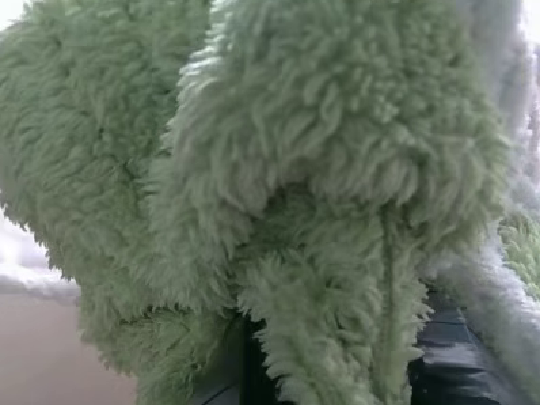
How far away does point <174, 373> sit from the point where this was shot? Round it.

8 centimeters.

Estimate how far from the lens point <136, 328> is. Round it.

9 centimeters.

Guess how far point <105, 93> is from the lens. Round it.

8 centimeters.

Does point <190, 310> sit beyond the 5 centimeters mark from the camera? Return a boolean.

True

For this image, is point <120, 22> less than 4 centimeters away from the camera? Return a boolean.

False

